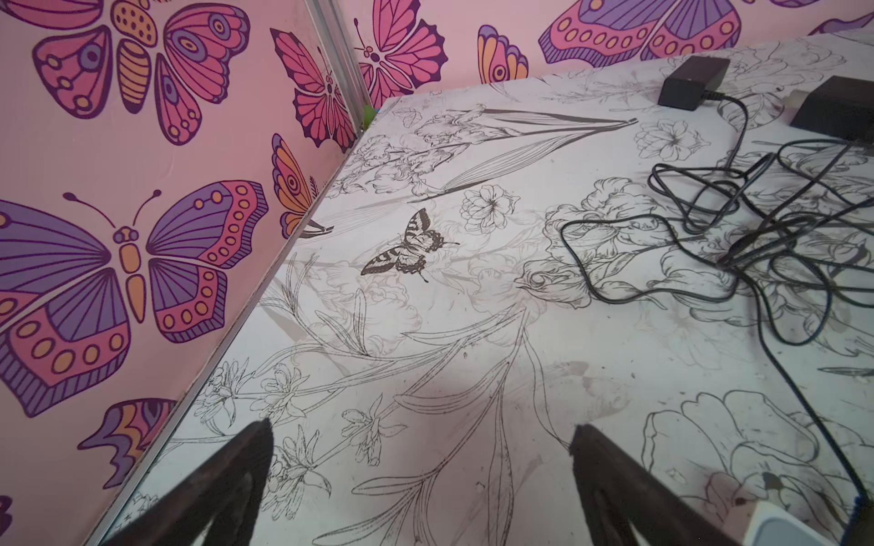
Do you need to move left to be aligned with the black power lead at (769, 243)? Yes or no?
No
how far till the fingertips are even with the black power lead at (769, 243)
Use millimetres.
121 mm
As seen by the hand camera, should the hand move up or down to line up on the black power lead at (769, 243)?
Up
